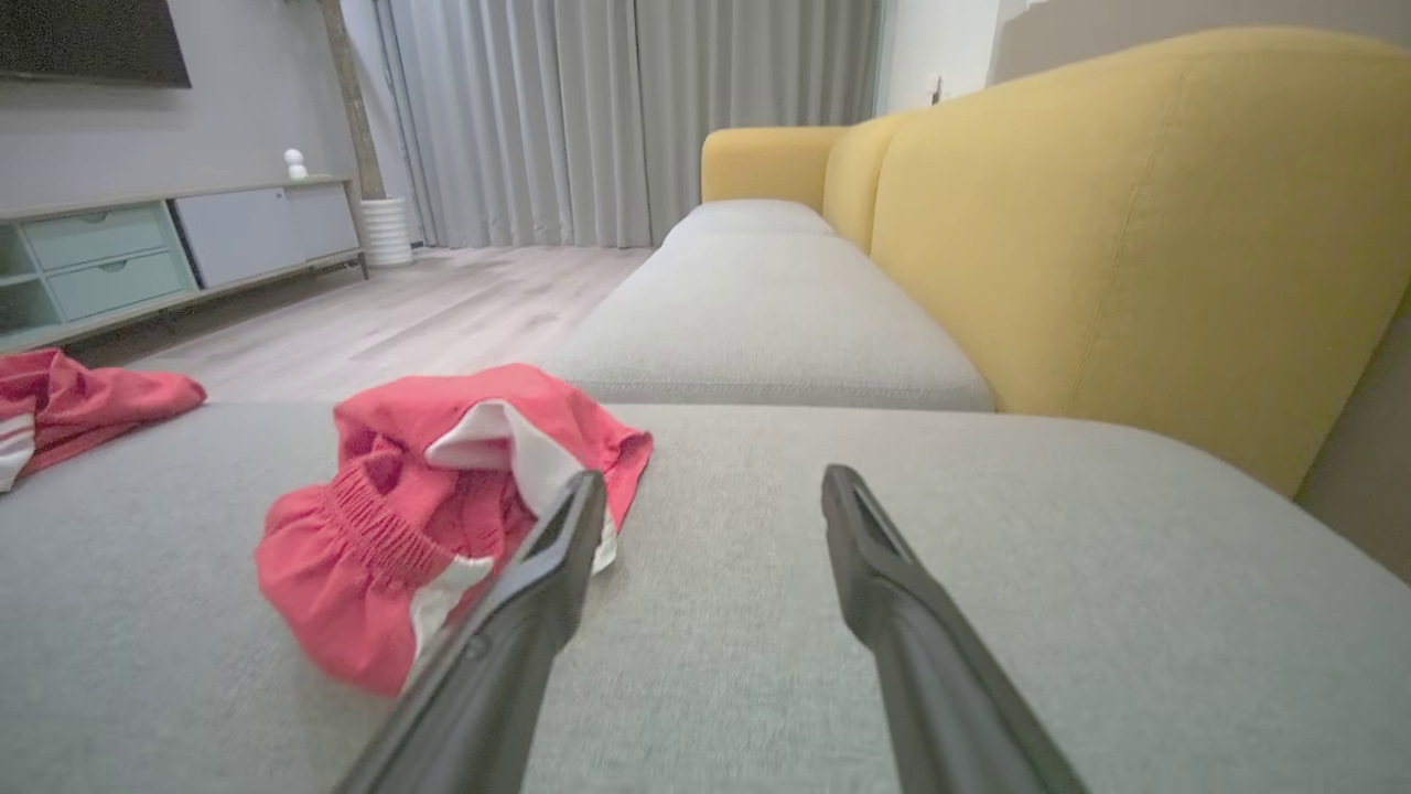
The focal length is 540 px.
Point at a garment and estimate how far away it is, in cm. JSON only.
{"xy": [384, 547], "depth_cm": 19.3}
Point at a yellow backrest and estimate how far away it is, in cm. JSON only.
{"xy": [1143, 222], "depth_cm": 47.6}
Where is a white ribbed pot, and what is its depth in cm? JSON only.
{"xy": [384, 211], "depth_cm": 297.5}
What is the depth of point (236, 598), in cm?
25.0
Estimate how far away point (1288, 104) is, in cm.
41.5
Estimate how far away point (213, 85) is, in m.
2.232
